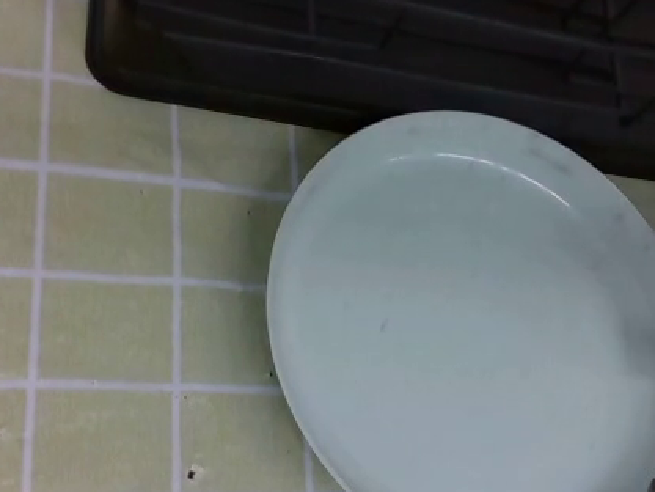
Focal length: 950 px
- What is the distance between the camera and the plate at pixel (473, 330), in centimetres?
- Maybe 41.3 cm.
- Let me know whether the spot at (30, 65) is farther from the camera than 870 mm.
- Nope.
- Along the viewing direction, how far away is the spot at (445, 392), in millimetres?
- About 395 mm from the camera.
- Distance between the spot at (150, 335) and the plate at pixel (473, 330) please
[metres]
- Best guess: 0.141 m.
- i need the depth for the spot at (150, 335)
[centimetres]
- Roughly 36.2 cm from the viewpoint.
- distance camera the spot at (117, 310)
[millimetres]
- I'd say 362 mm.
